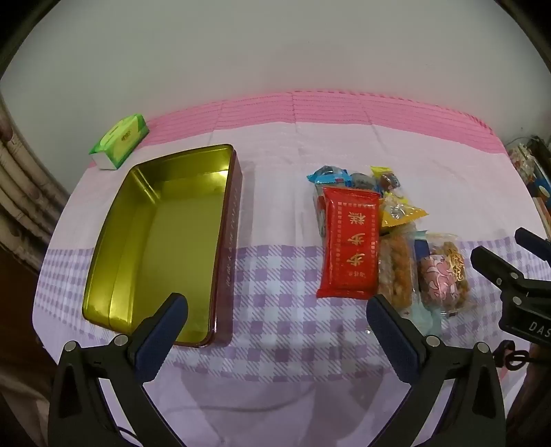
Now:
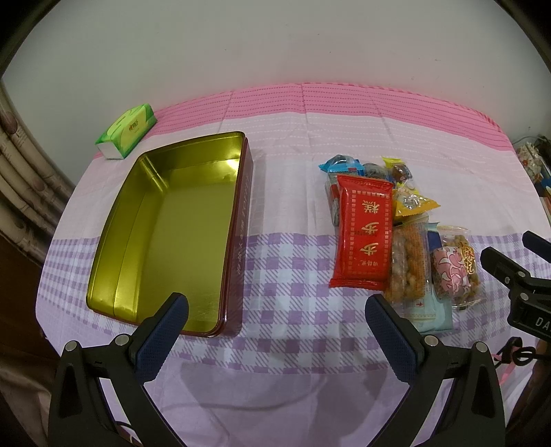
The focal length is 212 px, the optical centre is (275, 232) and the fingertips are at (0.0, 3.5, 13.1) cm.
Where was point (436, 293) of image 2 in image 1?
[423, 301]
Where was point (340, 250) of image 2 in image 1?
[326, 261]
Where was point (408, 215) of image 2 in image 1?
[395, 225]
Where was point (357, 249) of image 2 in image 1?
[344, 260]
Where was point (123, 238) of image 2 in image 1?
[118, 250]
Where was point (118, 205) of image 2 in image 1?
[112, 216]
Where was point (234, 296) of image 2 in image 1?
[224, 307]
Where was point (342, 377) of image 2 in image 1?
[331, 385]
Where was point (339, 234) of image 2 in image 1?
[326, 246]
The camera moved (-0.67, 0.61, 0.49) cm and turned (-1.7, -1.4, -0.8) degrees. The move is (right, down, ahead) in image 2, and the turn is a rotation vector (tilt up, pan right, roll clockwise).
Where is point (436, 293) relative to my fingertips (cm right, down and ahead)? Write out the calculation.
Match in image 1: (423, 301)
Lens distortion: too large to triangulate
Depth by eye ≈ 15.0 cm
Right of the camera ≈ 14.9 cm
Down from the camera ≈ 5.6 cm
Offset = (right, down, depth) - fingertips = (14.9, 5.6, 15.0) - (0.0, 3.5, 13.1) = (14.9, 2.1, 1.9) cm
Between the fingers? no
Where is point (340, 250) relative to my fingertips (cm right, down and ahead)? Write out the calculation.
Match in image 1: (326, 261)
Lens distortion: small
Corrected for the turn = (326, 261) rotated by (1.7, 1.4, 0.8) degrees = (331, 256)
Shift in x = 331 - 340 = -9 px, too small to triangulate
Depth by eye ≈ 18.7 cm
Right of the camera ≈ 5.9 cm
Down from the camera ≈ 1.6 cm
Offset = (right, down, depth) - fingertips = (5.9, 1.6, 18.7) - (0.0, 3.5, 13.1) = (5.9, -1.9, 5.6) cm
Between the fingers? no
